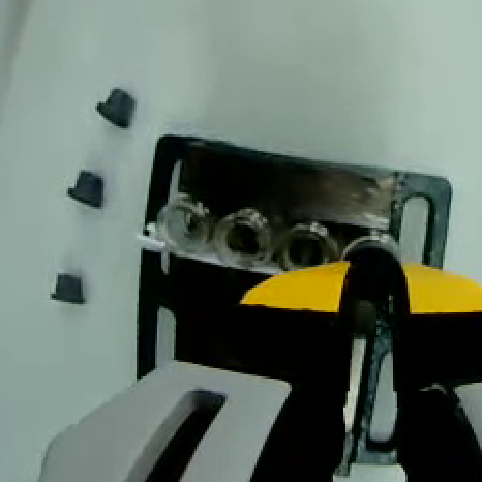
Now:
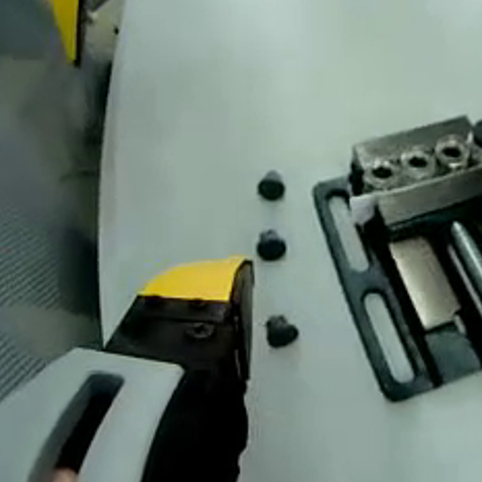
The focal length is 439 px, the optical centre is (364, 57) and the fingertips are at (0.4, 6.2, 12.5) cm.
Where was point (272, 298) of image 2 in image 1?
[77, 252]
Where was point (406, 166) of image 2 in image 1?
[223, 235]
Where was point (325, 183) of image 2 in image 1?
[178, 139]
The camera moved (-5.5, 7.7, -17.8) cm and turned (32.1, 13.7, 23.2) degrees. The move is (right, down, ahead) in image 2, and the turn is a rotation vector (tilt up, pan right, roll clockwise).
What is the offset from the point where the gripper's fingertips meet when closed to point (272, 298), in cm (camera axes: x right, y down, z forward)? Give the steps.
Same point in image 1: (77, 252)
Lens distortion: too large to triangulate
Estimated depth ≈ 22.7 cm
Right of the camera ≈ -5.4 cm
Down from the camera ≈ 14.2 cm
Offset = (right, down, depth) - fingertips = (-5.4, 14.2, 22.7) - (0.4, 6.2, 12.5) = (-5.8, 8.0, 10.2) cm
Between the fingers? no
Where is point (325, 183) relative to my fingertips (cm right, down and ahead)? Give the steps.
Same point in image 1: (178, 139)
Lens distortion: large, but it has little effect on this depth
Without the rotation = (178, 139) rotated by (-32.1, -13.7, -23.2) degrees = (64, 668)
Disparity in y = 668 - 183 = 485 px
Pixels from centre = 668 - 57 = 611 px
Depth = (focal length * move down - pixels from centre * move ahead) / disparity = (439 * 7.7 - 611 * (-17.8)) / 485 = (3380.3 - (-10875.8)) / 485 = 14256.1 / 485 = 29.4 cm
Right of the camera ≈ -2.7 cm
Down from the camera ≈ 8.7 cm
Offset = (right, down, depth) - fingertips = (-2.7, 8.7, 29.4) - (0.4, 6.2, 12.5) = (-3.1, 2.5, 16.9) cm
Between the fingers? no
